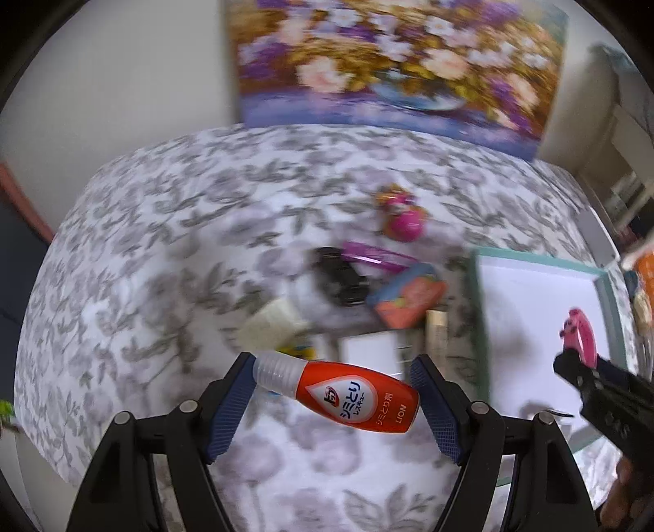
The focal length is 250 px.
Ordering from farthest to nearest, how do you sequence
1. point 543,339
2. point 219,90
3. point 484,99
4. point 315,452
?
1. point 219,90
2. point 484,99
3. point 543,339
4. point 315,452

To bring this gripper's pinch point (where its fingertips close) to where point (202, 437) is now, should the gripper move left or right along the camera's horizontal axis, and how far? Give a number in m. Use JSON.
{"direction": "left", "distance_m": 0.038}

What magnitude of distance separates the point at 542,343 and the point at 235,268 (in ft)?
1.135

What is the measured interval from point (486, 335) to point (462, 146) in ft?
1.154

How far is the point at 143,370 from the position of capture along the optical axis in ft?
0.647

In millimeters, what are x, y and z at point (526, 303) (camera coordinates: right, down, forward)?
(220, 18, 220)

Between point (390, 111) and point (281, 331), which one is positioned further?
point (390, 111)

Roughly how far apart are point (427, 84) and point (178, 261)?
1.474 feet

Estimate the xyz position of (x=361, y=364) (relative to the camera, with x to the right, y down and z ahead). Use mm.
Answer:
(23, 57, 180)

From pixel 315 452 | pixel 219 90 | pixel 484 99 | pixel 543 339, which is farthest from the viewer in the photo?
pixel 219 90

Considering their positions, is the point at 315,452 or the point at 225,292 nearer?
the point at 315,452

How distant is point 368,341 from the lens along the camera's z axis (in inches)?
7.40

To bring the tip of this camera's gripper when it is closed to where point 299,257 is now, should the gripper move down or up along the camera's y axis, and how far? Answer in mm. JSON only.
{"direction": "up", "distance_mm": 65}

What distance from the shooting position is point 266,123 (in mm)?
371

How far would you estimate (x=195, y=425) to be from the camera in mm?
62

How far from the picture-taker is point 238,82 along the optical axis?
0.299 meters

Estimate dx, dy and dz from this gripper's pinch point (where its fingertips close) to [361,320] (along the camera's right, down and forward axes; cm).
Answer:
(2.8, -0.6, 9.1)

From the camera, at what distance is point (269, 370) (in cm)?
10.0

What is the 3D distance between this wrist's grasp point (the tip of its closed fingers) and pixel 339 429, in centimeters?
9.5

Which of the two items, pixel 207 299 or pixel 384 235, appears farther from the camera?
pixel 384 235

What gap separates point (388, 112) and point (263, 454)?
491mm

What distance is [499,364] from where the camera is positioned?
19.5 centimetres

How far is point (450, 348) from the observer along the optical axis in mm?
208

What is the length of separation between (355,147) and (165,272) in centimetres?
31.2

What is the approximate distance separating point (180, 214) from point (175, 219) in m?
0.010

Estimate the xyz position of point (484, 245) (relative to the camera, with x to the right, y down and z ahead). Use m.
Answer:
(0.180, -0.050, 0.252)

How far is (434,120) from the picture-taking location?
33.7cm
